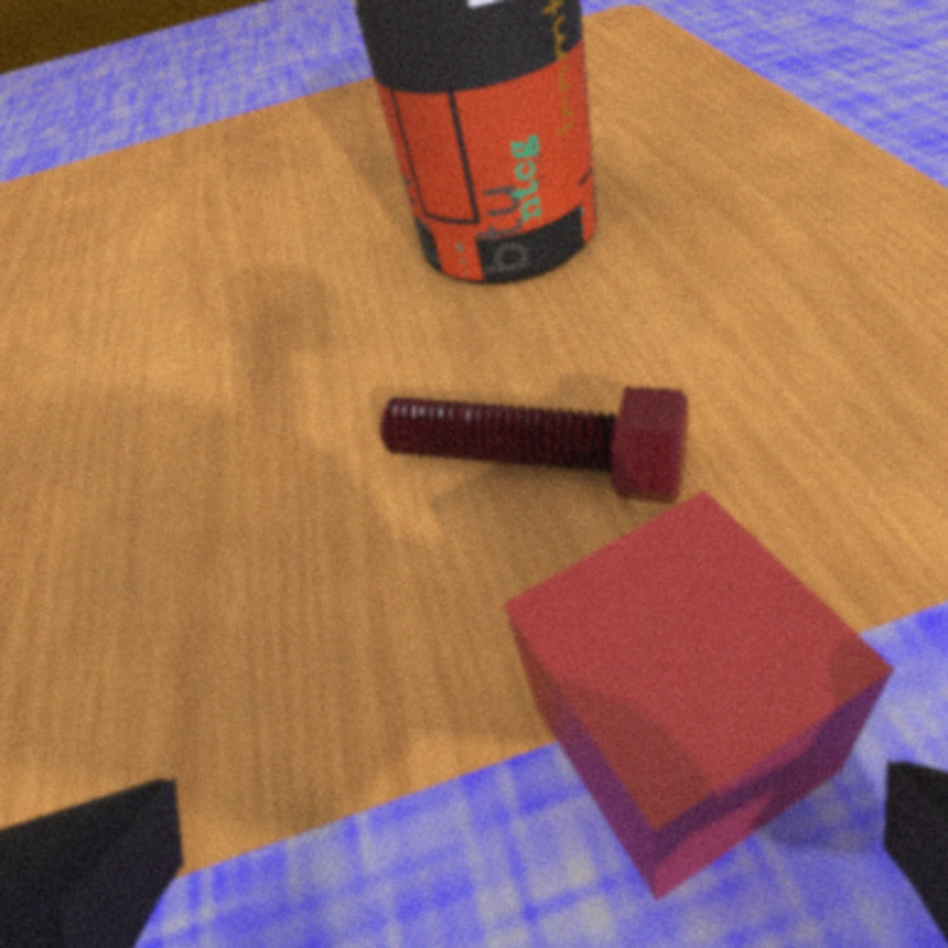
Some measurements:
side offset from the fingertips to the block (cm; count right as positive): +2.4
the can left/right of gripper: left
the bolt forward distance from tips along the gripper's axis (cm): 7.3
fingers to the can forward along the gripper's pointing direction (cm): 10.4
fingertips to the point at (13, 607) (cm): 15.9
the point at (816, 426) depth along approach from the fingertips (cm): 8.7
